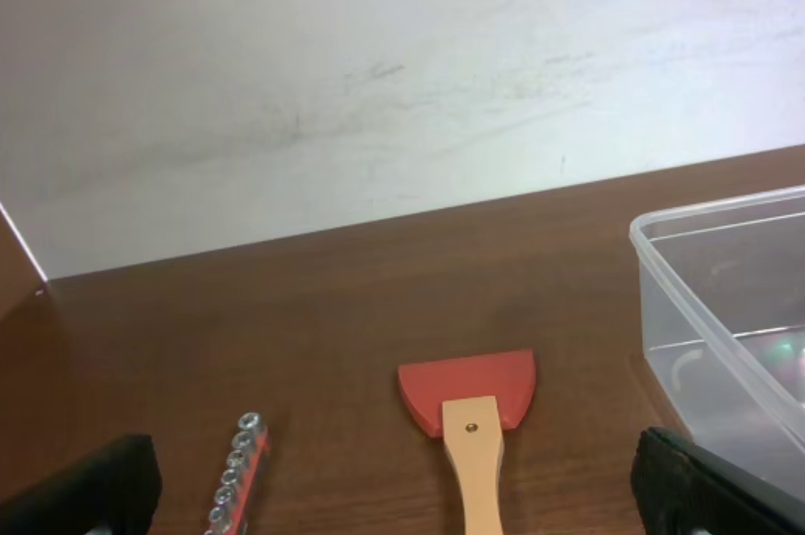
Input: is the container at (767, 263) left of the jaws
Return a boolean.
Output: false
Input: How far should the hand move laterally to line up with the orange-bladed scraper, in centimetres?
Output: right: 4.3 centimetres
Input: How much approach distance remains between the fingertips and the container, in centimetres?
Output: 20.7 centimetres
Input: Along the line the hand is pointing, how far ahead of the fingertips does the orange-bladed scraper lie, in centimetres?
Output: 19.4 centimetres
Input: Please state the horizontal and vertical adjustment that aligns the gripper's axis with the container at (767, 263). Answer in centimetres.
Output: right: 22.5 centimetres, down: 5.3 centimetres
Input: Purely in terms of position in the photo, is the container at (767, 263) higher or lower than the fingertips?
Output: higher
